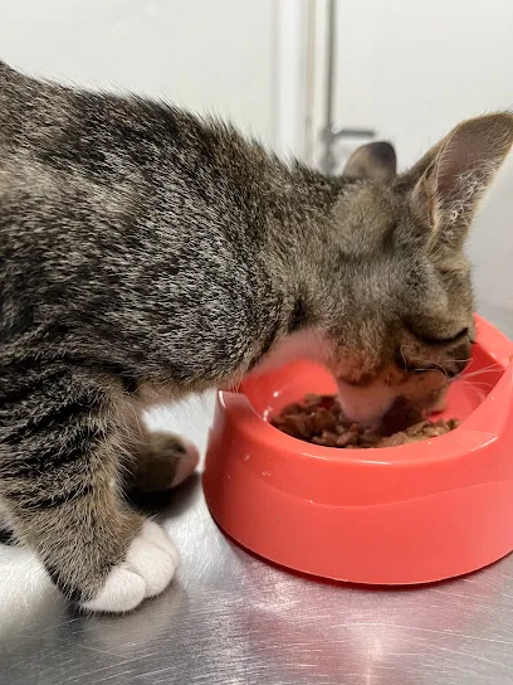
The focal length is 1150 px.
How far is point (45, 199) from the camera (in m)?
0.387
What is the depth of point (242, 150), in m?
0.433
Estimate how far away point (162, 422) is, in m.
0.523
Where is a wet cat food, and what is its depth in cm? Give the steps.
Pixel: (353, 435)
Edge pixels: (270, 422), (452, 430)
Apparent size = sqrt((452 - 270)^2 + (430 - 422)^2) = 182 px
Physical size ≈ 7.3 cm
Depth = focal length * physical size / apparent size = 1150 * 7.3 / 182 = 46.1 cm
